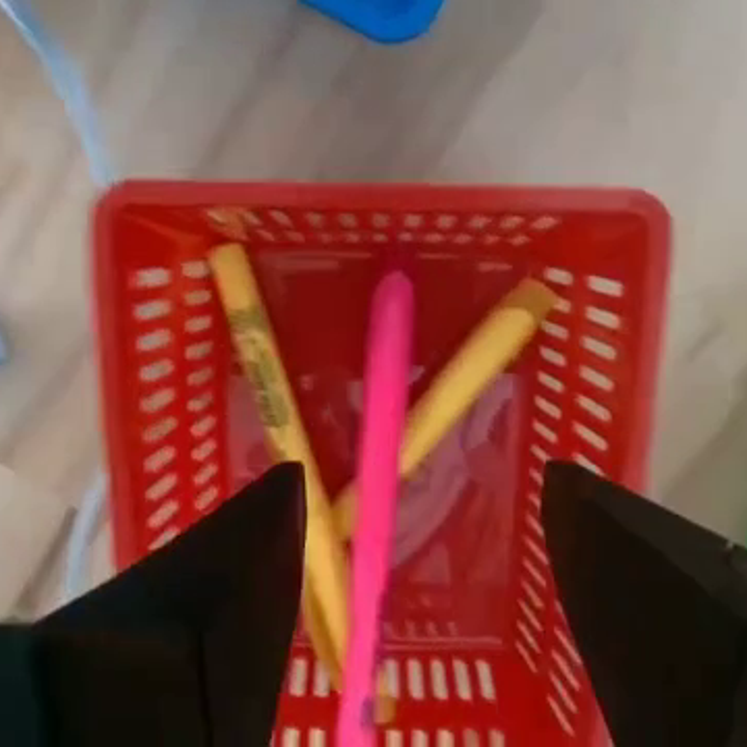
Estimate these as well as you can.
Does the red basket seen at <318, 316> fall outside a 7 cm radius around the gripper's fingertips? Answer in JSON. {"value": true}
The direction from the pink marker seen at <380, 478> to the red basket seen at <318, 316> in the image: down or up? Answer in JSON. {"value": "up"}
